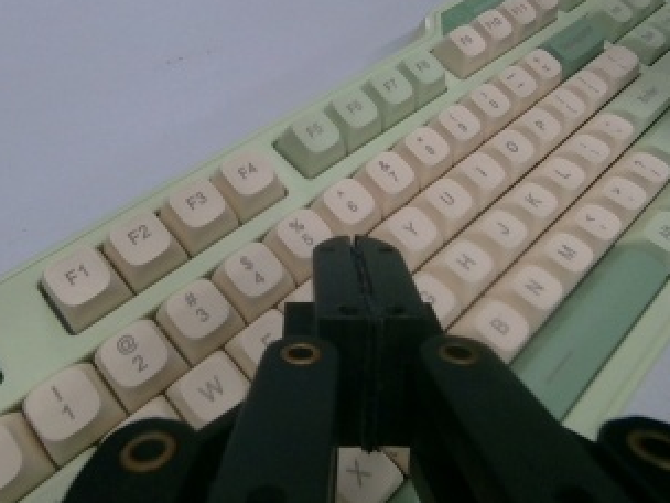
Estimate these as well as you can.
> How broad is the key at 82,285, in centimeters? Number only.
1.6
